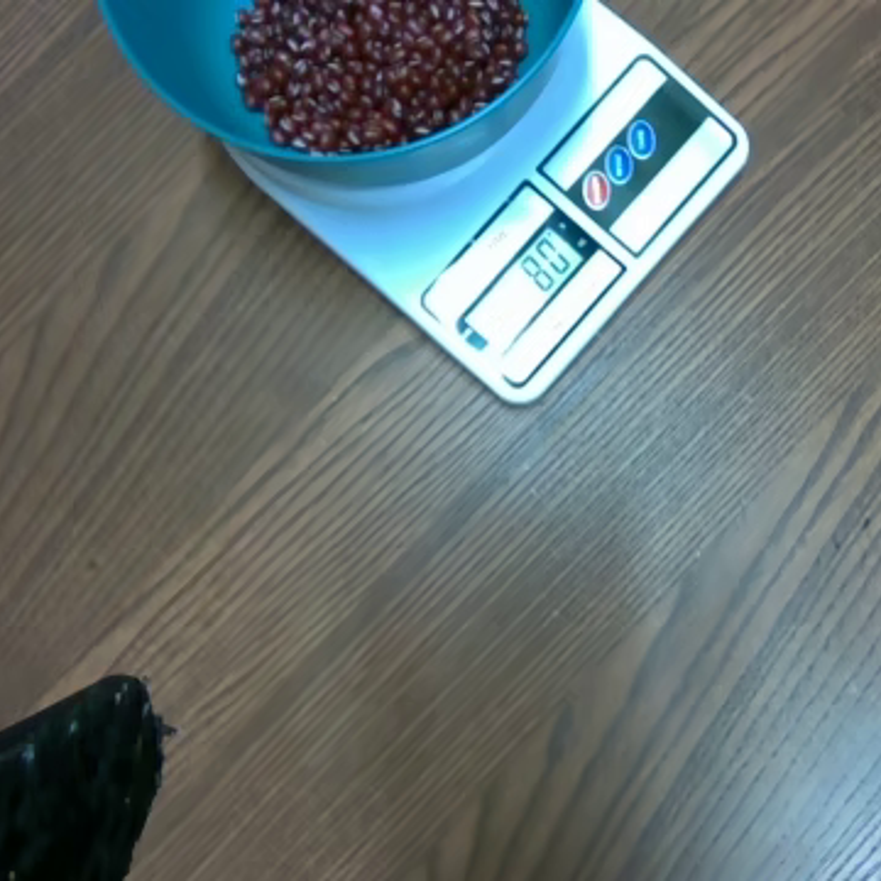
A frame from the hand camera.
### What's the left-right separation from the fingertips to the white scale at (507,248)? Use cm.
The off-center distance of the white scale at (507,248) from the gripper centerline is 1.6 cm to the left.

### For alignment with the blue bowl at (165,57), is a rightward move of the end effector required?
nope

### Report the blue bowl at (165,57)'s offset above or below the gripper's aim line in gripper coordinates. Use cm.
The up/down offset of the blue bowl at (165,57) from the tool axis, in gripper coordinates, is 7.2 cm up.

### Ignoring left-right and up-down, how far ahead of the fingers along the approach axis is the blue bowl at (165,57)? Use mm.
The approach depth from the fingertips to the blue bowl at (165,57) is about 229 mm.

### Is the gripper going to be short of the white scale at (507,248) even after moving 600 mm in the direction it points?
nope

